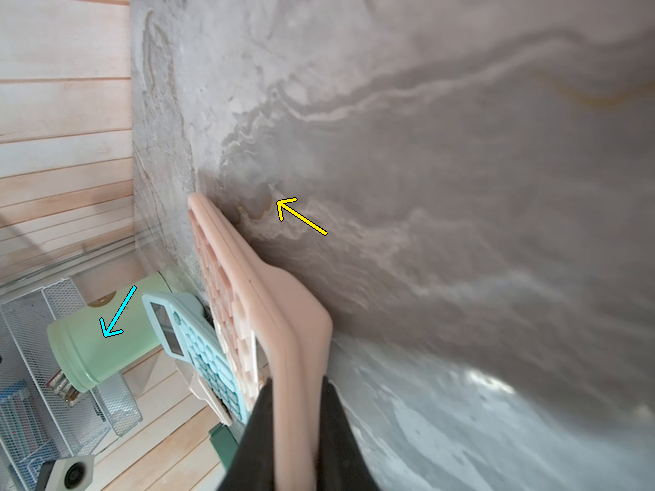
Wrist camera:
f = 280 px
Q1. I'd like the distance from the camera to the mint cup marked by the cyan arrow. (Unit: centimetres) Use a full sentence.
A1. Seen from the camera, the mint cup marked by the cyan arrow lies at a depth of 35.7 cm.

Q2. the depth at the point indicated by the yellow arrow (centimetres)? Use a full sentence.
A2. The point indicated by the yellow arrow has a depth from the camera of 10.5 cm.

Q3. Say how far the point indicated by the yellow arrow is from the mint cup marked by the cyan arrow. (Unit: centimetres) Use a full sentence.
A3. The point indicated by the yellow arrow and the mint cup marked by the cyan arrow are 40.9 cm apart.

